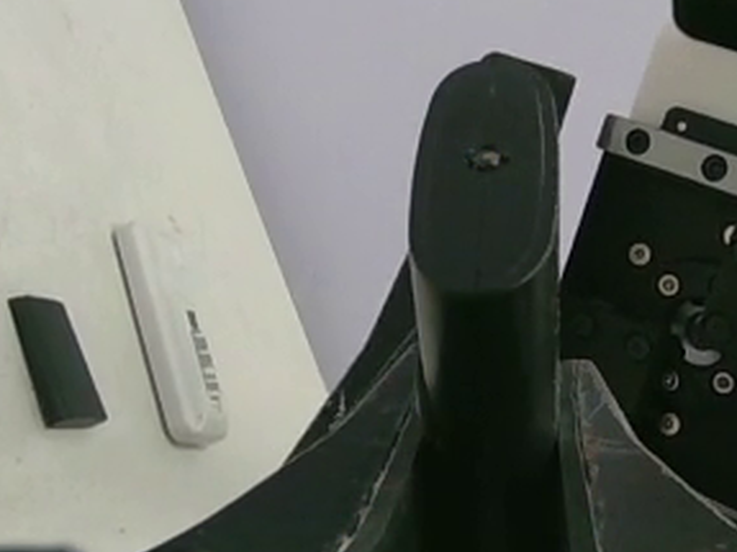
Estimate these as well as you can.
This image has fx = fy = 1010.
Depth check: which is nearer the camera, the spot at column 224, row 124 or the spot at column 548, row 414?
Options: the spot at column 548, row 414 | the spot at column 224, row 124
the spot at column 548, row 414
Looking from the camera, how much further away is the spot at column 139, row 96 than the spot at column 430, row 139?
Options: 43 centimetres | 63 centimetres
63 centimetres
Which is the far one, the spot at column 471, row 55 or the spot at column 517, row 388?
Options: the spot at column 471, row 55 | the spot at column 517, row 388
the spot at column 471, row 55
